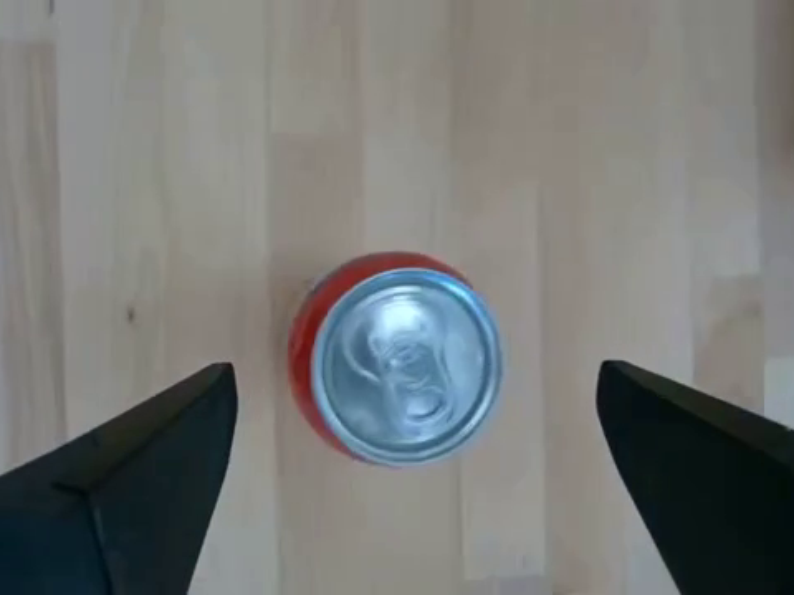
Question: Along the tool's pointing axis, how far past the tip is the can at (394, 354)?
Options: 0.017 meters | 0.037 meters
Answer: 0.037 meters

